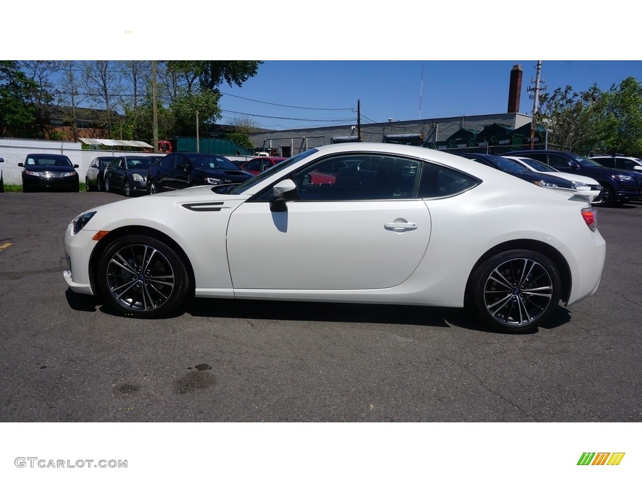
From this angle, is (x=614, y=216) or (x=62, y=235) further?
(x=614, y=216)

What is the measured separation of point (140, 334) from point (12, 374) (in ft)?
2.94

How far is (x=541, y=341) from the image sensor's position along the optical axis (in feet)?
12.3

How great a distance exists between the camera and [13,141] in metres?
25.9

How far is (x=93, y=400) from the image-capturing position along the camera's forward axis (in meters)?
2.74

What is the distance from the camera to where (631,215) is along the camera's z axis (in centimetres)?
1298

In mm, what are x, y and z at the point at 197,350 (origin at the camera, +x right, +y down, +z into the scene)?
(-915, 809, 3441)

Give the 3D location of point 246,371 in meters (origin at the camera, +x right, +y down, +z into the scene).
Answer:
(-0.51, 0.88, 3.15)

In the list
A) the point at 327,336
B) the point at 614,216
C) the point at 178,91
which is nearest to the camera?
the point at 327,336

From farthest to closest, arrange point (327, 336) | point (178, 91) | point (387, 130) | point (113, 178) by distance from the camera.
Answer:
point (178, 91), point (387, 130), point (113, 178), point (327, 336)

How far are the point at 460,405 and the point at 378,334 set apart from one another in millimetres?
1124

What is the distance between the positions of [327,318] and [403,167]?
4.85 feet

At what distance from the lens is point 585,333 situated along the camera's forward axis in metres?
3.96

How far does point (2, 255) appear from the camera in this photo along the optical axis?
6406 millimetres

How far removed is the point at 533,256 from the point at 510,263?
19 cm

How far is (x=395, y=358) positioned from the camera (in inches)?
133

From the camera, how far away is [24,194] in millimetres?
15508

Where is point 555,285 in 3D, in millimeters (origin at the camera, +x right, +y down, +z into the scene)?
(1912, 360, 3791)

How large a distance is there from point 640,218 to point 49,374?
13797 mm

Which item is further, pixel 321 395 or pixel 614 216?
pixel 614 216

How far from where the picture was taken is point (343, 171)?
13.0 ft

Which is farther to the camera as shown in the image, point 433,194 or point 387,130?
point 387,130

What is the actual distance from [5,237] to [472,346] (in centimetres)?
762
